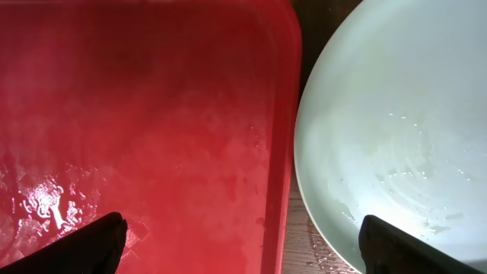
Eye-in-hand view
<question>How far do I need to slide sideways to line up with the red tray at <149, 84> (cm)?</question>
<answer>left 6.5</answer>
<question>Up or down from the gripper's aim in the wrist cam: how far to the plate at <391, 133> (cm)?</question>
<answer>up 1.1</answer>
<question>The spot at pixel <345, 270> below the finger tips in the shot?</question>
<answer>yep</answer>
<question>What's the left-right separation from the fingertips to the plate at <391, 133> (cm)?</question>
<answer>right 9.0</answer>
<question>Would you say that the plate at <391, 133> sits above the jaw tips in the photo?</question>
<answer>yep</answer>
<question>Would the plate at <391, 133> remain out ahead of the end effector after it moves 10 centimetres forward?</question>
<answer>nope</answer>
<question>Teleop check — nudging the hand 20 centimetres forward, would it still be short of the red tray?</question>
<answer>nope</answer>
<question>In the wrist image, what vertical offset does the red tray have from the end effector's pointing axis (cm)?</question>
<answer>up 3.2</answer>
